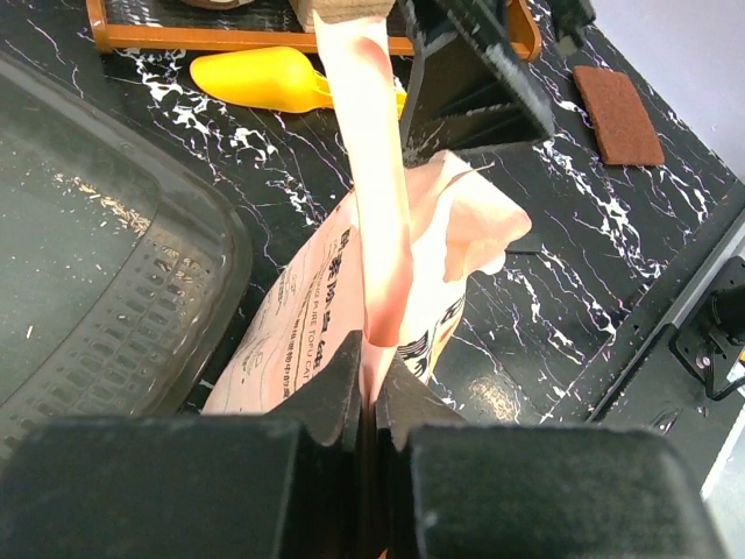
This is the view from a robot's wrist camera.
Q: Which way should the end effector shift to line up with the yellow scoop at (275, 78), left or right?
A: That's left.
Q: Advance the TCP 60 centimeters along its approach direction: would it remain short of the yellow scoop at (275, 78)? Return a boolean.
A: False
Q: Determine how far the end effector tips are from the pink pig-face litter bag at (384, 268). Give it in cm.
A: 4.3 centimeters.
